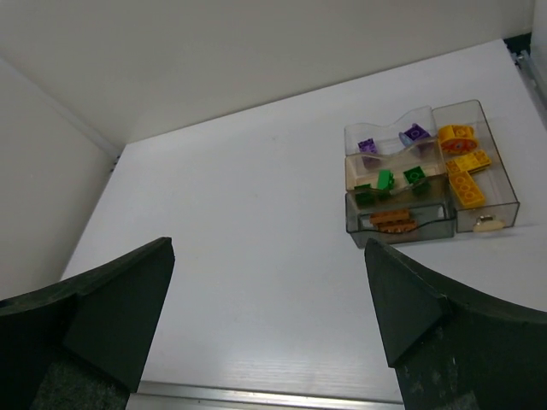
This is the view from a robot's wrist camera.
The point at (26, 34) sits 32.2 in from the camera.
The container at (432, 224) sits 19.2 in from the camera.
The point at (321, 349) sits 20.1 in from the camera.
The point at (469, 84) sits 26.7 in from the camera.
